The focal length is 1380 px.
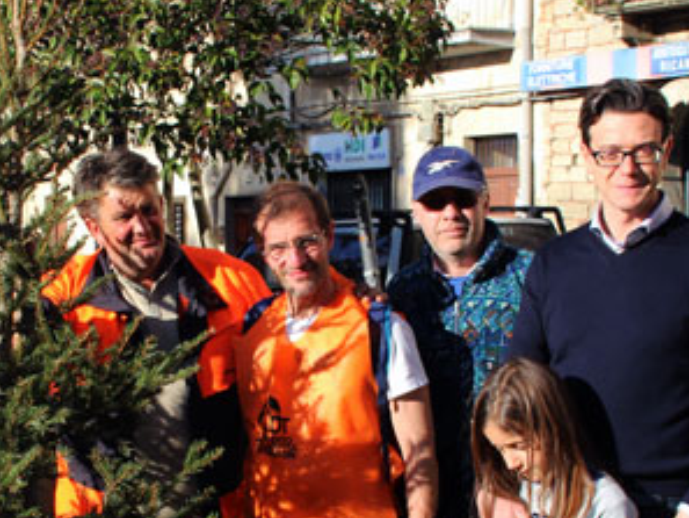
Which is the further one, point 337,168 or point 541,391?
point 337,168

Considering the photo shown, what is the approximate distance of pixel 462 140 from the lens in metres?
21.9

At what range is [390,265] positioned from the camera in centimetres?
1213

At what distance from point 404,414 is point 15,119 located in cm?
117

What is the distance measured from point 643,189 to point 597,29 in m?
17.1

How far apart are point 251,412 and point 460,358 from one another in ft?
1.90

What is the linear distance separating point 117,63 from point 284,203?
7.47 m

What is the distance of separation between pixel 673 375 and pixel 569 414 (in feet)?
0.95

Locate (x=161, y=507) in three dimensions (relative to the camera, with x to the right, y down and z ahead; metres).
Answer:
(-0.37, 0.50, 2.73)

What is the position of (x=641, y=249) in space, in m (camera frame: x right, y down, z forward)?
(0.67, -0.02, 3.15)

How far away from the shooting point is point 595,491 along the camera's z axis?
2959mm

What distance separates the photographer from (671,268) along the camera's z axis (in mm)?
3091

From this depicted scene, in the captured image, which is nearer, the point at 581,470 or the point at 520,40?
the point at 581,470

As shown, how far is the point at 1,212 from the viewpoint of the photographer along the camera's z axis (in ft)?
9.04

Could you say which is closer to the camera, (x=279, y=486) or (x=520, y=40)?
(x=279, y=486)

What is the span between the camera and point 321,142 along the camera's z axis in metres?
24.7

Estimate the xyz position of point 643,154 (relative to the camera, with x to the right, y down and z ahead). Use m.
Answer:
(0.66, -0.23, 3.12)

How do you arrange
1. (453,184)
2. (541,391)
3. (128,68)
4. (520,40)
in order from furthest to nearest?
(520,40) → (128,68) → (453,184) → (541,391)

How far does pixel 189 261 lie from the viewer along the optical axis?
3.71 m

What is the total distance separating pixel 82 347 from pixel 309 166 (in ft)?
26.9

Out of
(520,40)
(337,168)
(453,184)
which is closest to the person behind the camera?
(453,184)

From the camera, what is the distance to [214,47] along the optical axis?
1098cm

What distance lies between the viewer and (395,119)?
23.0 m
